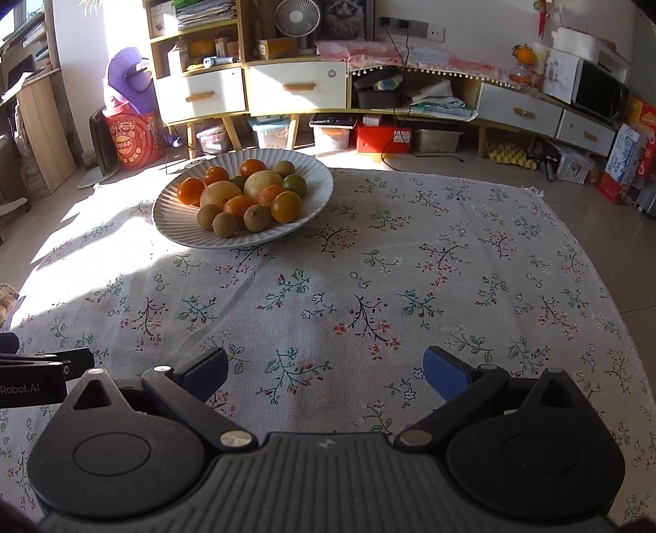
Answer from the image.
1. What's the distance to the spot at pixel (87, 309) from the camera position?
approx. 9.4 inches
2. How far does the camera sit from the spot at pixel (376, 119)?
approx. 41.7 inches
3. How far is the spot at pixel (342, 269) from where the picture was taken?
approx. 10.9 inches
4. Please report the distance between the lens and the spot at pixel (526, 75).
approx. 36.9 inches
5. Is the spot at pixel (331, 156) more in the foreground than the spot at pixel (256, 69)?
nope
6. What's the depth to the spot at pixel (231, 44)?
approx. 35.0 inches
